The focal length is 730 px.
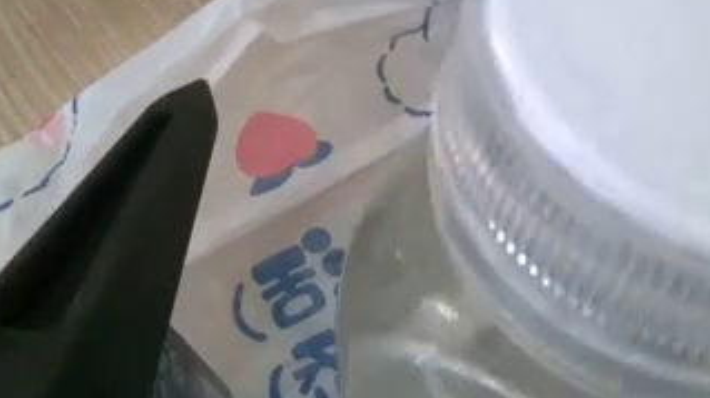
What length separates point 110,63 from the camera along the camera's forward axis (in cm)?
26.9

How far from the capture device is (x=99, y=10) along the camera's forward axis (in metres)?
0.281

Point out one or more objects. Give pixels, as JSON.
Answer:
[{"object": "bag", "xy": [286, 163]}]

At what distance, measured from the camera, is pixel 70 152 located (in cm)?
18.8

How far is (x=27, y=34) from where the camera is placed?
276mm

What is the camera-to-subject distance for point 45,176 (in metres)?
0.185
